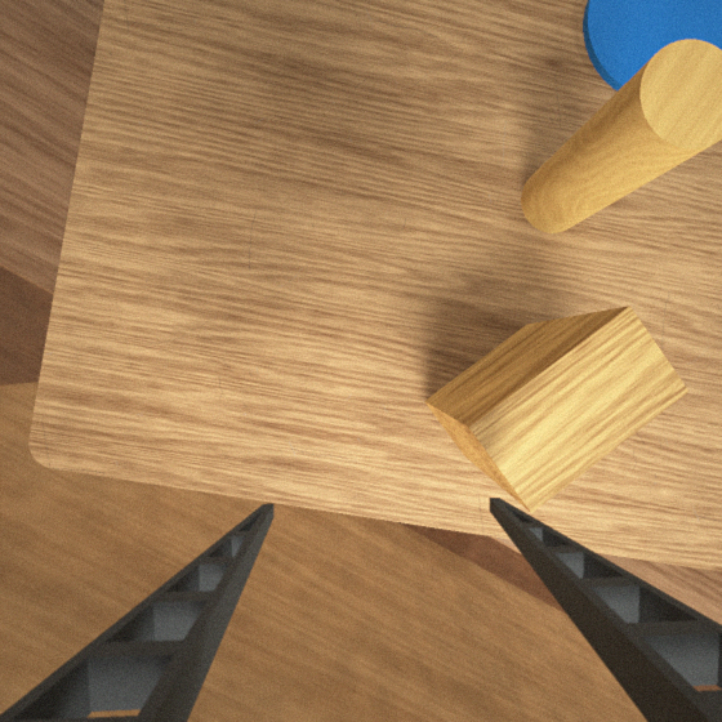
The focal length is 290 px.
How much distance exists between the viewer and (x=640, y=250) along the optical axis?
0.197 m

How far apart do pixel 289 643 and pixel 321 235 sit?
0.481m

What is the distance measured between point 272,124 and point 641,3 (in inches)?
9.93

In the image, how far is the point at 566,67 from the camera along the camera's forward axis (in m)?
0.193

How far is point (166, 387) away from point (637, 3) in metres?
0.392

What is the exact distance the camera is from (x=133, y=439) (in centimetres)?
18.4

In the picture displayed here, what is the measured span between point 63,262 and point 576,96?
1.134 feet

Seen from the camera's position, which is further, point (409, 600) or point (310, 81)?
point (409, 600)

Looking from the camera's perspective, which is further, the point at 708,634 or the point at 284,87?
the point at 284,87

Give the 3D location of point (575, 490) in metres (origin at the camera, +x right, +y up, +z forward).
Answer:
(0.145, -0.087, 0.197)

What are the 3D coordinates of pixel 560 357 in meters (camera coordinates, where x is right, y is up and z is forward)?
(0.084, 0.001, 0.123)

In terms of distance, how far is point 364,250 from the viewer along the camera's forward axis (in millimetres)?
189

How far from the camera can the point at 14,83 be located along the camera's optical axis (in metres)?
0.178

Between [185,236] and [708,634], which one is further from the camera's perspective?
[185,236]

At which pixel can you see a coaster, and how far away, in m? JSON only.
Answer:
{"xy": [643, 31], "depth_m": 0.191}

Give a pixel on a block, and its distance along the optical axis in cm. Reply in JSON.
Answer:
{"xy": [557, 400], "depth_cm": 12.2}

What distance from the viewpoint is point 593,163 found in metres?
0.139

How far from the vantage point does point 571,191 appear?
15.7 cm

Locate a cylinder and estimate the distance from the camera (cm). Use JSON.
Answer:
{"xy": [632, 137], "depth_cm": 12.1}

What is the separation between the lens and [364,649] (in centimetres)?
42.0
